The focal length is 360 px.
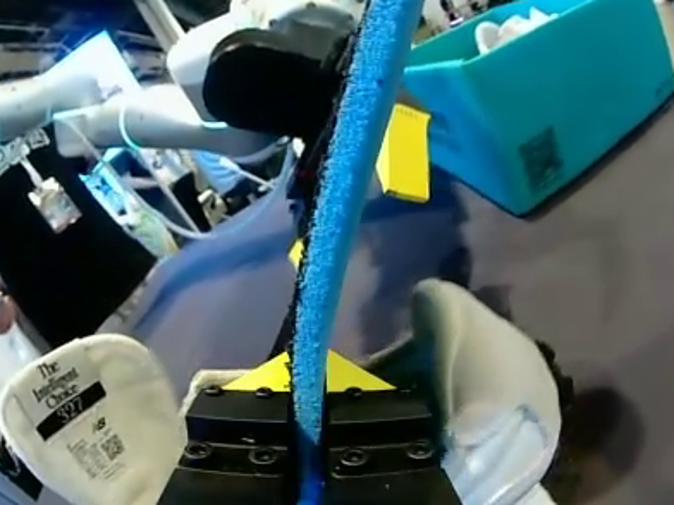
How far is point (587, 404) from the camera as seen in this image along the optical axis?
0.467 feet

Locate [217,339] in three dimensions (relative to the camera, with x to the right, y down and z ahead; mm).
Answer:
(-142, 107, 412)

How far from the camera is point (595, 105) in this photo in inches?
9.71

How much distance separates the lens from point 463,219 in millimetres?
340

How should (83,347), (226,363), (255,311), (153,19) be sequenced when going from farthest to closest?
1. (153,19)
2. (255,311)
3. (226,363)
4. (83,347)

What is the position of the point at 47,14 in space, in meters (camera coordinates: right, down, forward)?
(-4.327, -3.488, 3.193)

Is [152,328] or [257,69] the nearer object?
[257,69]

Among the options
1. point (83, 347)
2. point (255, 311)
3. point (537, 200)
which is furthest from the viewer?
point (255, 311)

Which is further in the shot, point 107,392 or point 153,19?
point 153,19

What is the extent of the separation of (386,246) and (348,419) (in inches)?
12.18

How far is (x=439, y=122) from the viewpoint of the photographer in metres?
0.35

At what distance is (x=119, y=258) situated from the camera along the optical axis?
78.4 cm

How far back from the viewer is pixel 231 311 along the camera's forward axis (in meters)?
0.45

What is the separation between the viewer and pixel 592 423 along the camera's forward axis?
0.13 m

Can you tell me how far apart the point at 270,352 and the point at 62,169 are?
764 millimetres

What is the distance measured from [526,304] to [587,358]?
6.4 cm

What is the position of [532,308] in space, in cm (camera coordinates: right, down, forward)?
(12.9, 3.9, 21.4)

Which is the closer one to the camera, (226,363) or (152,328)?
(226,363)

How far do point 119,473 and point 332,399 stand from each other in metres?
0.11

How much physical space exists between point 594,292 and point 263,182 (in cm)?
266.1

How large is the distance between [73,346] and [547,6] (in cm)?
62.7

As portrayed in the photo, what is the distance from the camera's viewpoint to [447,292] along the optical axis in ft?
0.36

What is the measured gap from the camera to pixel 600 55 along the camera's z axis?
0.744 ft
